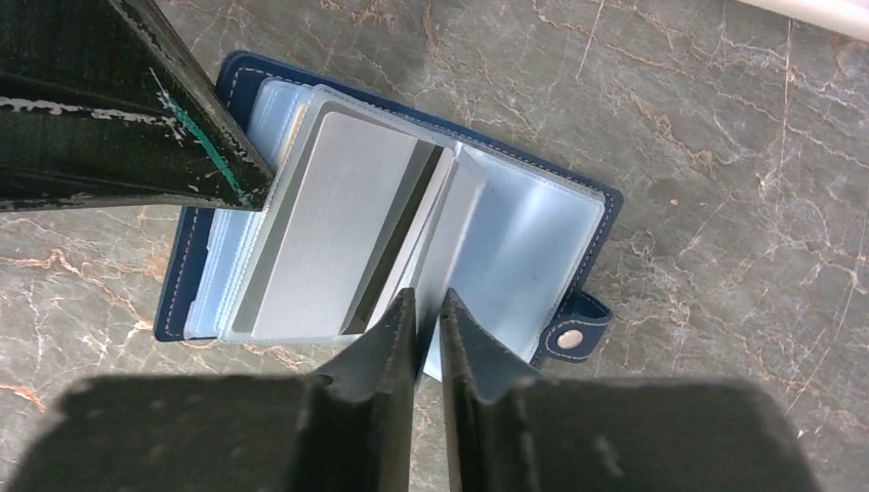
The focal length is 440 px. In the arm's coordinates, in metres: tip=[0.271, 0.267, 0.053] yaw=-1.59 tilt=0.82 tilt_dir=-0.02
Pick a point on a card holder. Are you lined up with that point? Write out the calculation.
Card holder: at (566, 328)
Spot straight below the gripper: (428, 278)
Error right in the picture ≈ 0.051 m
Error up in the picture ≈ -0.014 m
Picture right, in the arm's axes = (cos(yaw), sin(yaw)) = (cos(-1.59), sin(-1.59)) = (-0.019, -1.000)
Picture up, in the arm's axes = (-sin(yaw), cos(yaw)) = (1.000, -0.019)
Move = error right · picture right + error up · picture up = 0.051 · (-0.019, -1.000) + (-0.014) · (1.000, -0.019) = (-0.015, -0.051) m
Target = tip + move = (0.271, 0.267) + (-0.015, -0.051) = (0.256, 0.216) m
Length of the move = √((-0.015)² + (-0.051)²) = 0.053 m
Lined up (within 0.02 m)? 0.053 ≥ 0.02, so no
